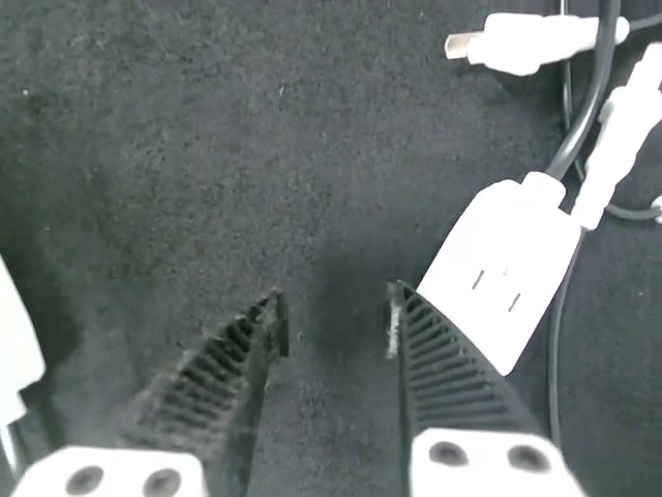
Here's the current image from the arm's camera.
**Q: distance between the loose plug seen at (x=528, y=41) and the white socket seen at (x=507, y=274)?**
Around 0.065m.

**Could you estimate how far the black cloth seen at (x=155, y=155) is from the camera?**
The camera is 0.144m from the black cloth seen at (x=155, y=155).

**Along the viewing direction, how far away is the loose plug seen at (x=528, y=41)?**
It's about 0.131m away.

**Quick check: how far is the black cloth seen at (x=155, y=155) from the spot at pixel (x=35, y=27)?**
Just about 0.053m.

